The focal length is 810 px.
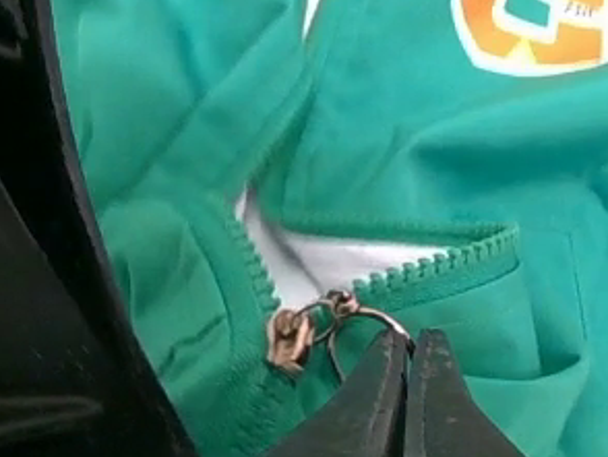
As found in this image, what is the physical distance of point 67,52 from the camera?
9.87 inches

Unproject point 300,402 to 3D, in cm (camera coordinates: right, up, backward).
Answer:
(0.0, -4.5, -21.0)

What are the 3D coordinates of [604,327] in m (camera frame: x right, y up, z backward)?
(0.101, -0.034, -0.262)

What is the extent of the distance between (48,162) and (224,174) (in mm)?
149

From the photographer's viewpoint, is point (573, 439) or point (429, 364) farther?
point (573, 439)

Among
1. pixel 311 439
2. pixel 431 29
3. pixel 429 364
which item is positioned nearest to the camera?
pixel 311 439

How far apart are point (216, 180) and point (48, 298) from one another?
0.472 ft

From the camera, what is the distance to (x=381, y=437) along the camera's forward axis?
3.72 inches

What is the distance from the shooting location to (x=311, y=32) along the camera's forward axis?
10.92 inches

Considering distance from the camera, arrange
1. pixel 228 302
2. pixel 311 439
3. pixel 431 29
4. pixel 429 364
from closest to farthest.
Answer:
pixel 311 439 → pixel 429 364 → pixel 228 302 → pixel 431 29

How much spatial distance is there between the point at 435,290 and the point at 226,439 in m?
0.067

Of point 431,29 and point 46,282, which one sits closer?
point 46,282

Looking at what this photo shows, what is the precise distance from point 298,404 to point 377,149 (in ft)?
0.291

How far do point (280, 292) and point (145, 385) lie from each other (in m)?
0.126

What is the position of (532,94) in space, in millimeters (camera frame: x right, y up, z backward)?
(78, 46, -271)

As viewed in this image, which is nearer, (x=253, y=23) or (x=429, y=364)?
(x=429, y=364)

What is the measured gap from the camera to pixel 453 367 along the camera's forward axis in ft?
0.399

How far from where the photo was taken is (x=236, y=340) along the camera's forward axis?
8.47 inches

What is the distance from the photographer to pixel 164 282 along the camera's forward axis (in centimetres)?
22.4

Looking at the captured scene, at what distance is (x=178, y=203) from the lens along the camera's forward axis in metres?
0.241

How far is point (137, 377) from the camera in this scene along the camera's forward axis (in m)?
0.122

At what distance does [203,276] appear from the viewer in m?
0.225
